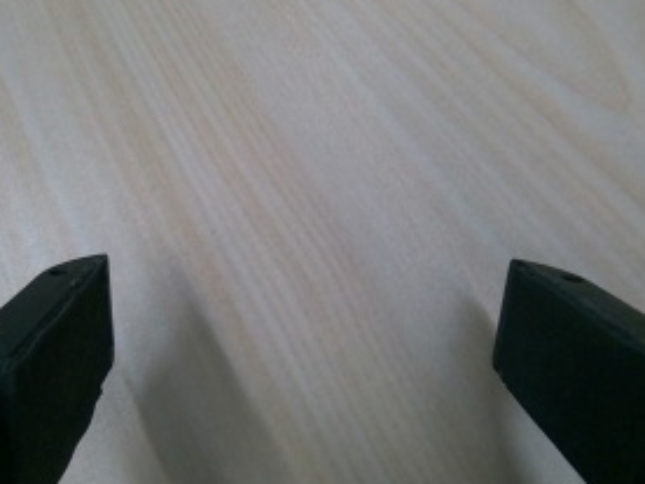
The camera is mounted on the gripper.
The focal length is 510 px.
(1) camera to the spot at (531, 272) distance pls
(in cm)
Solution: Approximately 8.5 cm.
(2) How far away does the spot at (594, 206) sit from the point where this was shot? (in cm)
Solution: Approximately 12.4 cm.
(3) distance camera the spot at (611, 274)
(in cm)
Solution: Approximately 12.0 cm.
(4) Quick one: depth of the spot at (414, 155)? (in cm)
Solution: Approximately 12.7 cm.
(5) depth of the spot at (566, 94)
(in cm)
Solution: Approximately 13.4 cm.
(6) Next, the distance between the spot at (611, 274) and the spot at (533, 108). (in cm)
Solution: Approximately 4.3 cm.
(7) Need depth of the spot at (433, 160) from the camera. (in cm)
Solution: Approximately 12.7 cm.
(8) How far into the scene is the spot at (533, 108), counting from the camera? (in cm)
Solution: Approximately 13.2 cm.
